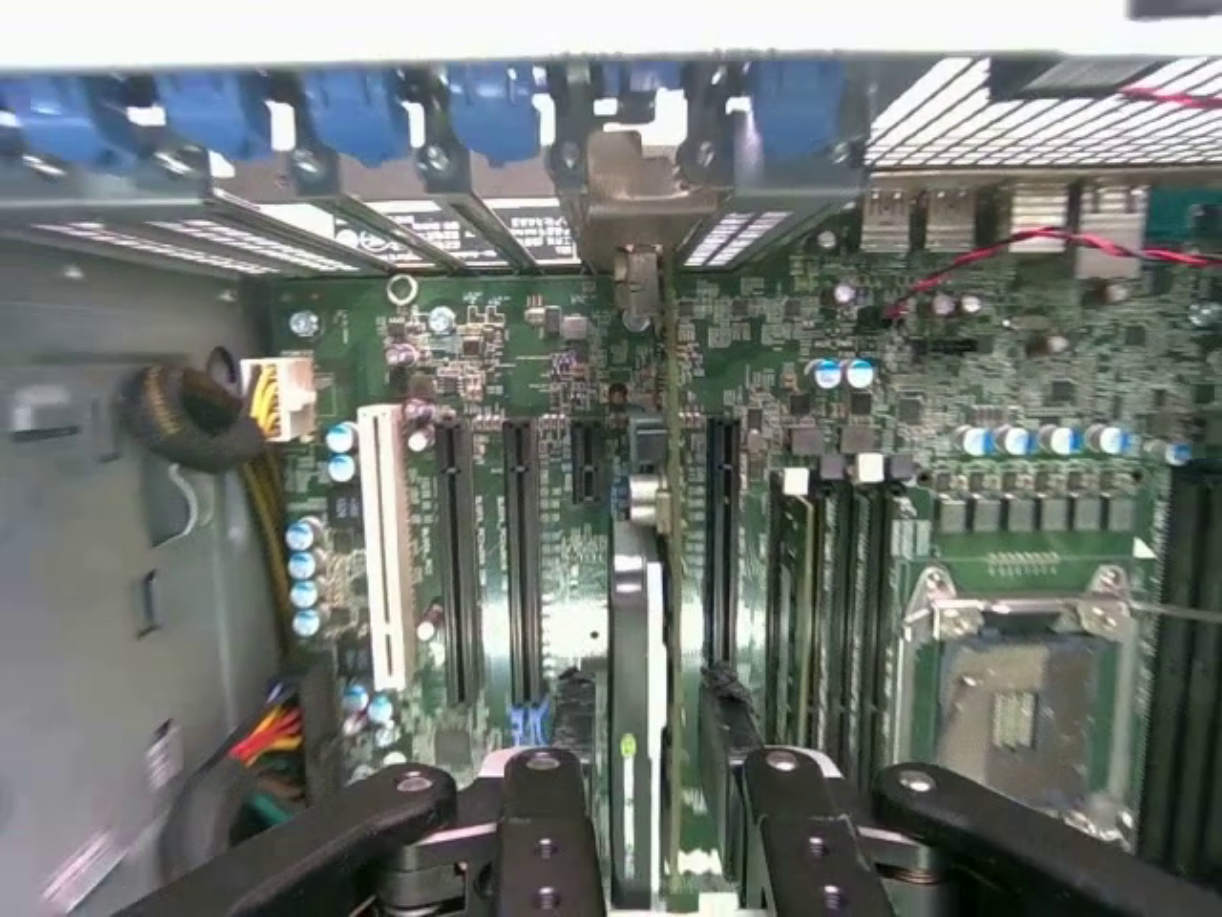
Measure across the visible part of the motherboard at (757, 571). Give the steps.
Physical size ≈ 26.9 cm
Endpoints: (297, 607), (1162, 541)
Apparent size = √((1162 - 297)² + (607 - 541)²) = 868 px
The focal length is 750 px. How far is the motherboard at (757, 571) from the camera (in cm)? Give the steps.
Distance from the camera = focal length · physical size / apparent size = 750 · 26.9 / 868 = 23.2 cm
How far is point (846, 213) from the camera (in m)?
0.209
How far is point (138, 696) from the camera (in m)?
0.174
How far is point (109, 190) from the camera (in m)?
0.117
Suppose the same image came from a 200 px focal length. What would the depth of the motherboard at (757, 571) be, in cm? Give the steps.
Distance from the camera = focal length · physical size / apparent size = 200 · 26.9 / 868 = 6.2 cm
